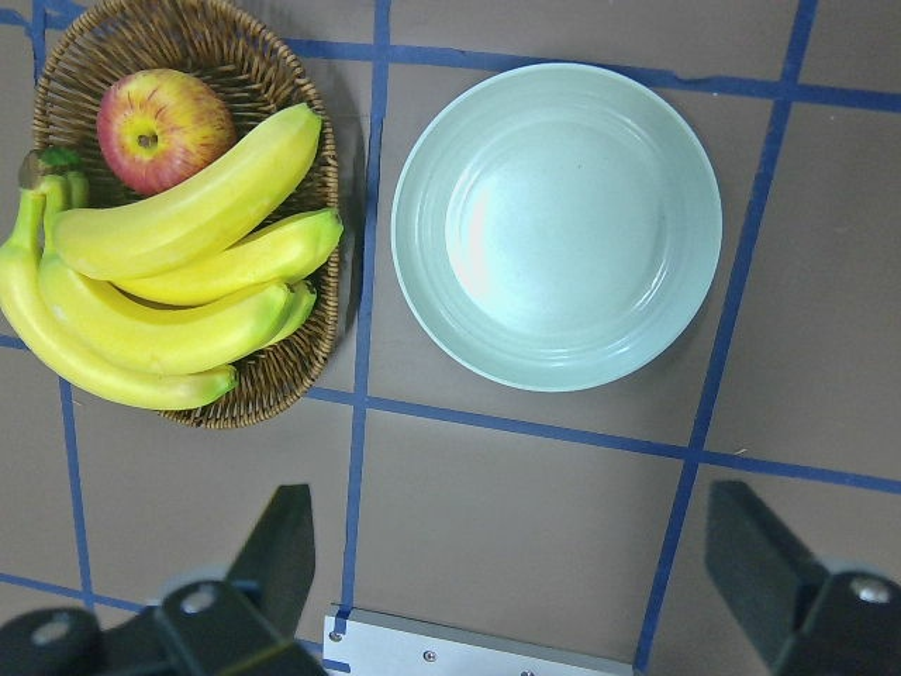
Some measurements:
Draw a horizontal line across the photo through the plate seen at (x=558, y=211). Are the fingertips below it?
yes
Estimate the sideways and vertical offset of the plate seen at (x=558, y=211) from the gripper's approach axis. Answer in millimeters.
42 mm right, 62 mm up
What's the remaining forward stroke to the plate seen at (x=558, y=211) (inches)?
roughly 10.5 in
